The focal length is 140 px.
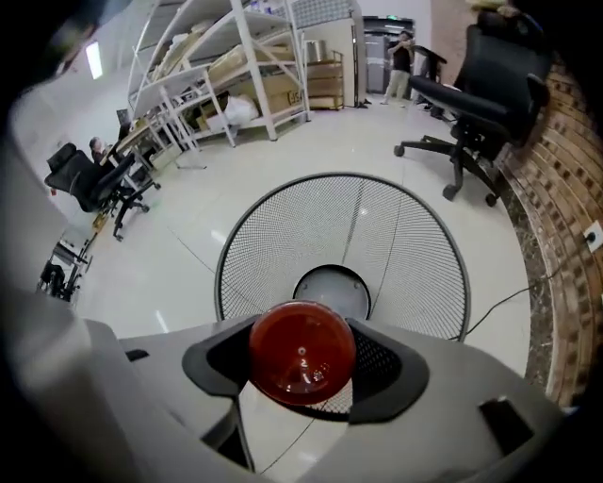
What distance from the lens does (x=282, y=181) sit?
0.652 metres

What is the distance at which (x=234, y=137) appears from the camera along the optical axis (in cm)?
101.4

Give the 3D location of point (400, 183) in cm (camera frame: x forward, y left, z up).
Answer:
(55.0, -44.7, 27.4)

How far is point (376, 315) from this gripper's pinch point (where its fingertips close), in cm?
30.8

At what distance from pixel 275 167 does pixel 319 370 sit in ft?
2.781

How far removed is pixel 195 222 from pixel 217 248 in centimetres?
26.1

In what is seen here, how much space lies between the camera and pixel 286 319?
3.21 inches

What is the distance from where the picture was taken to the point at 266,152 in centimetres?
87.1

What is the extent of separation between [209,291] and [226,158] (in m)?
1.021

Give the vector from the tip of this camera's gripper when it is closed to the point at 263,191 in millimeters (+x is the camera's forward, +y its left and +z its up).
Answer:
(526, 179, 293)

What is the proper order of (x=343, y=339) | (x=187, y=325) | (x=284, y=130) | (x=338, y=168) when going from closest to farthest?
(x=343, y=339) < (x=187, y=325) < (x=338, y=168) < (x=284, y=130)

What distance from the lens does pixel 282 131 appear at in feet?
3.551

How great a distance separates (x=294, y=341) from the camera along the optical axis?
3.20 inches

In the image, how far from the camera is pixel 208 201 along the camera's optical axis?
67.6 cm

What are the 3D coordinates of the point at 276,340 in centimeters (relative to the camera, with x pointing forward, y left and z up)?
(8.1, 1.7, -6.3)

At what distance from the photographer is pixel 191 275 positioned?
45.4 centimetres

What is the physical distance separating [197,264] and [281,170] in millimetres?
603

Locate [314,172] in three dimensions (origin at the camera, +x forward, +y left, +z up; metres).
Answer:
(0.658, -0.055, 0.351)

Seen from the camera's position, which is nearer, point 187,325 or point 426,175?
point 187,325

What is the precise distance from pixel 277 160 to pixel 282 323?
2.927 ft

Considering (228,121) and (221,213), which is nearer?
(221,213)

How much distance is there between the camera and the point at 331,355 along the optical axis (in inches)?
3.09

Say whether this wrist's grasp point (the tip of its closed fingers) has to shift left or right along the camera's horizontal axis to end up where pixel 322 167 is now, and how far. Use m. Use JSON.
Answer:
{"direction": "right", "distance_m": 0.106}

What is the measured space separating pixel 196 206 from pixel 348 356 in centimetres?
91.4

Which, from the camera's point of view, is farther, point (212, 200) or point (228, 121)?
point (228, 121)

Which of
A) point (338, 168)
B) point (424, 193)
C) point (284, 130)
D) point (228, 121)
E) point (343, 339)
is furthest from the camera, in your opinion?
point (284, 130)

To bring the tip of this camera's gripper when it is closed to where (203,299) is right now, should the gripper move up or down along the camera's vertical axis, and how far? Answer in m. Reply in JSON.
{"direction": "down", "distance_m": 0.135}
